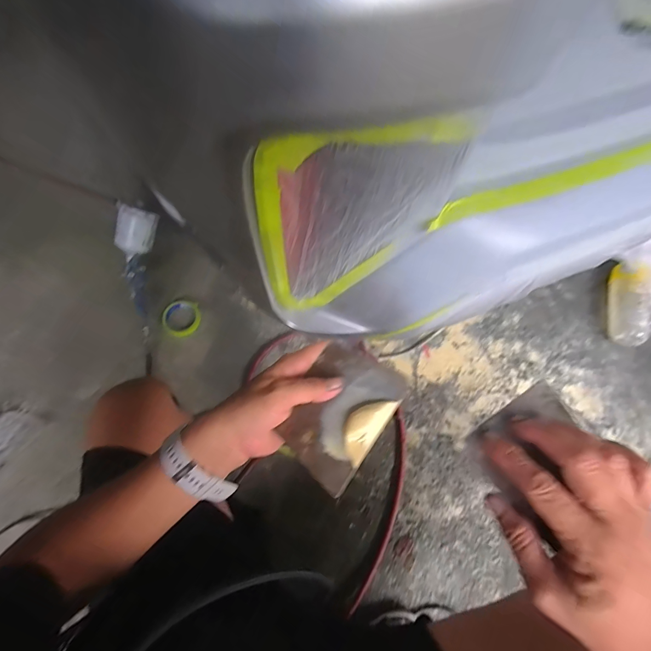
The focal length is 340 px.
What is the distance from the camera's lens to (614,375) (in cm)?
88.6

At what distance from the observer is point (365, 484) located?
76.0cm

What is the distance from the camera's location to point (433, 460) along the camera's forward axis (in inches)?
31.04

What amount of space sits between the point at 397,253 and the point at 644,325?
36.92 inches

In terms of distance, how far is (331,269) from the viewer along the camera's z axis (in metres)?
0.311

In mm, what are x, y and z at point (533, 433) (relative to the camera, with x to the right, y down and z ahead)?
(158, 82, 259)

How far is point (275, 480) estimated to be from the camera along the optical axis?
0.740 metres

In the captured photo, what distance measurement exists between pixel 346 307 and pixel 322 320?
32 mm

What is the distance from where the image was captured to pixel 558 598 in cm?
21.8

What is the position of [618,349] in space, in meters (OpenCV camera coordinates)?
(0.791, 0.064, 0.922)

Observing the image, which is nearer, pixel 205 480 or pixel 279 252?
pixel 279 252

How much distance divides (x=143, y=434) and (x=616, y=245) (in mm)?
650

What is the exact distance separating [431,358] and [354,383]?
2.049 ft

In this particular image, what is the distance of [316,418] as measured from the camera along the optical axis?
321 mm

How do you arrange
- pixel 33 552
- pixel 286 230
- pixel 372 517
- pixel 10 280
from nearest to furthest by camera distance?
pixel 286 230
pixel 33 552
pixel 372 517
pixel 10 280

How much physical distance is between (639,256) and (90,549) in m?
1.306

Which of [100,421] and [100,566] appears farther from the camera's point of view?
[100,421]

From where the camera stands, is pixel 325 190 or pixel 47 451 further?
pixel 47 451

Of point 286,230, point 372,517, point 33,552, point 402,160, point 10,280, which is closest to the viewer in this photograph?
point 402,160

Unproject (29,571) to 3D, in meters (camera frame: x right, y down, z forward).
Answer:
(-0.235, 0.195, 0.271)

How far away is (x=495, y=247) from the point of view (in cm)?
29.1

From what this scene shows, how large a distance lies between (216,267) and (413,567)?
0.825 m

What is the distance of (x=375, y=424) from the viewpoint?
31.0cm
